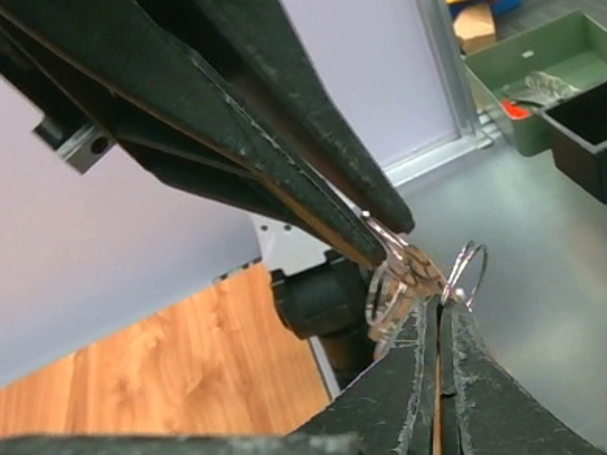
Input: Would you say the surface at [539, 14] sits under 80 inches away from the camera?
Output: No
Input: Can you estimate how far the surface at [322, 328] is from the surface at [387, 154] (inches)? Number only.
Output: 15.1
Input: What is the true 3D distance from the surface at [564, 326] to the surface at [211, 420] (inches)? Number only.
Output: 13.7
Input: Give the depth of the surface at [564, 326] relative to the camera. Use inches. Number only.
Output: 22.8
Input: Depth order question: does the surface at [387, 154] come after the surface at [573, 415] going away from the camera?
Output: Yes
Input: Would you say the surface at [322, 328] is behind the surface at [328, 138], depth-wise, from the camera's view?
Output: Yes
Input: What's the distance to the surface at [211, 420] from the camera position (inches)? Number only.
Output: 26.7
